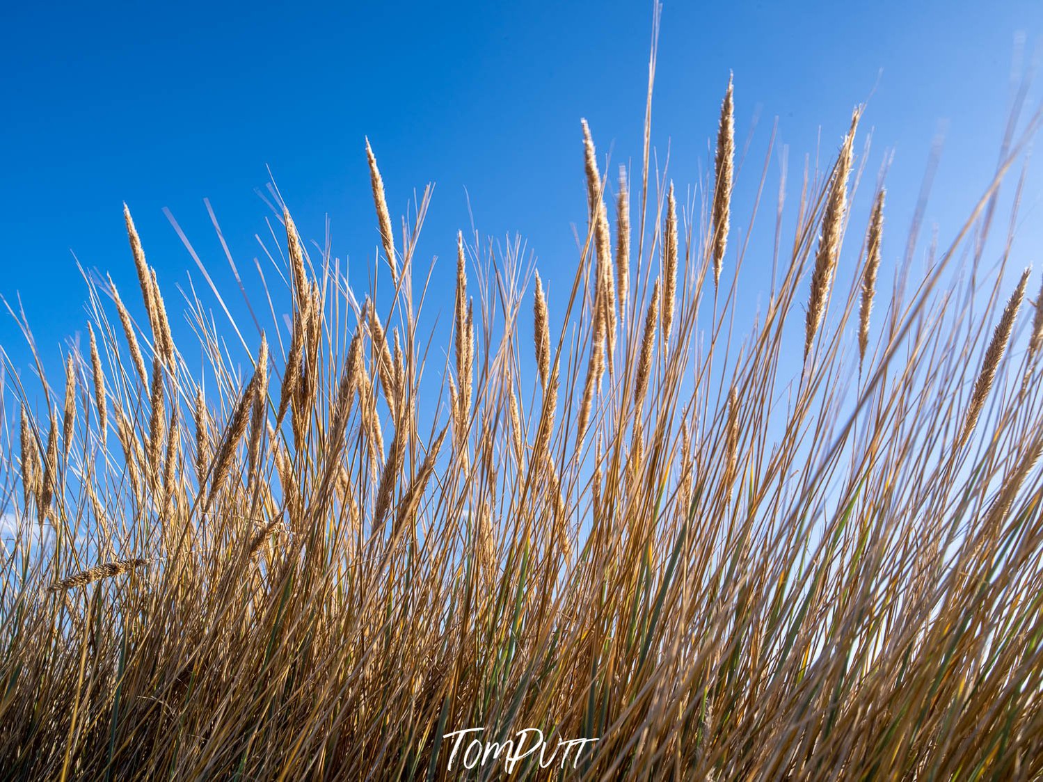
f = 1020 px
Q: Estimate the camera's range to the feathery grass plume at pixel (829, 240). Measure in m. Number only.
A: 0.789
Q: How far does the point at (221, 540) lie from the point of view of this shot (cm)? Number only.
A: 108.5
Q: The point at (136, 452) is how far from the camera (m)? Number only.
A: 1.183
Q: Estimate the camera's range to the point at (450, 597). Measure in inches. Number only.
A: 39.5
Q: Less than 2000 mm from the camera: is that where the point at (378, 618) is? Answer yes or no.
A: Yes
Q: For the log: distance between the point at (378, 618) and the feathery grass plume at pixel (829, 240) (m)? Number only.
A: 0.544
